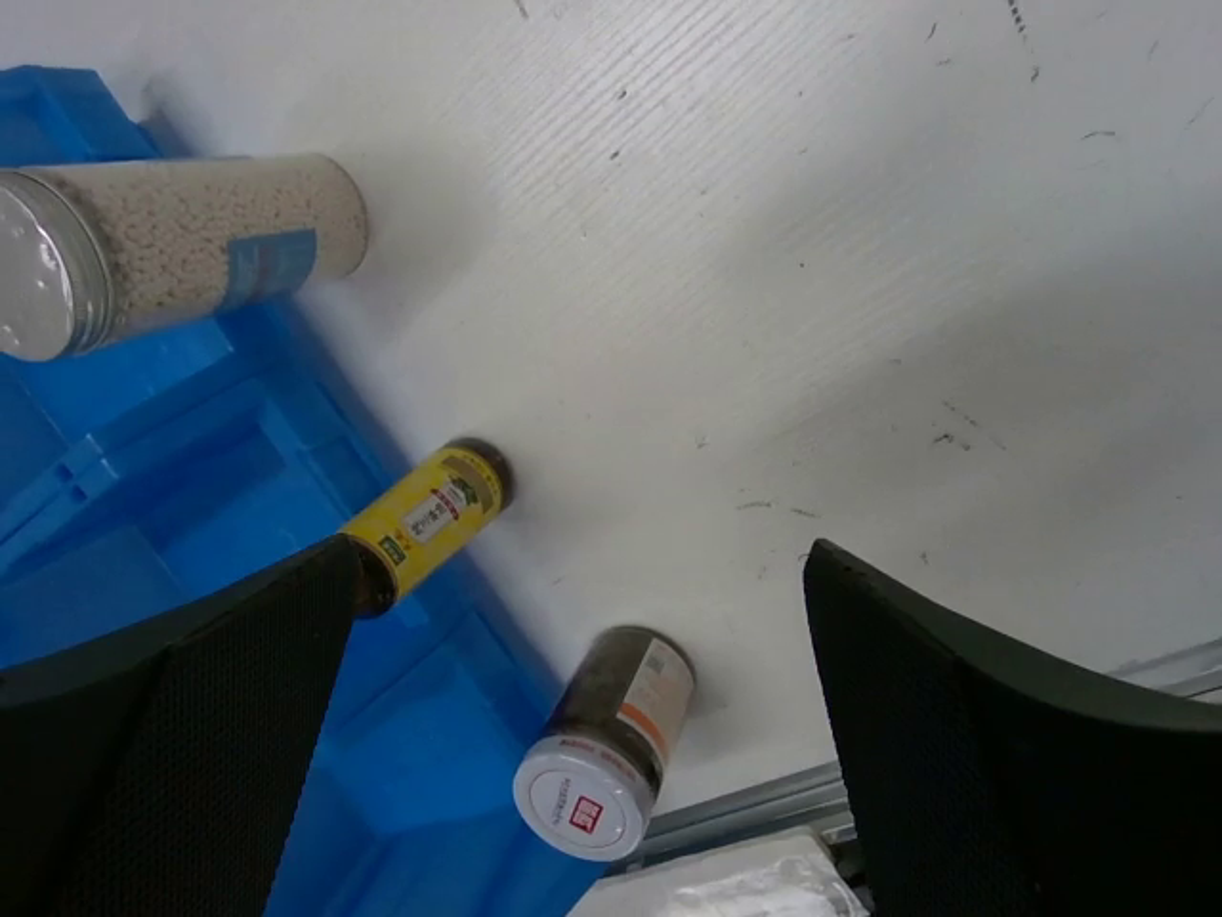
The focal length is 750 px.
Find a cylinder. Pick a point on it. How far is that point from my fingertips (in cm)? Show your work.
Where the fingertips would meet: pixel (579, 553), depth ≈ 14.9 cm
Cylinder: pixel (182, 239), depth ≈ 25.6 cm
Forward = object depth - fingertip depth = 25.6 - 14.9 = 10.7 cm
Right of the fingertips ≈ -14.2 cm
Down from the fingertips ≈ -9.6 cm
Total distance = sqrt(forward^2 + right^2 + down^2) = sqrt(10.7^2 + (-14.2)^2 + (-9.6)^2) = 20.2 cm
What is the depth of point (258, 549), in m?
0.459
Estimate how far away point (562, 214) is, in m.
0.316
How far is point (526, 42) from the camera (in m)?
0.293
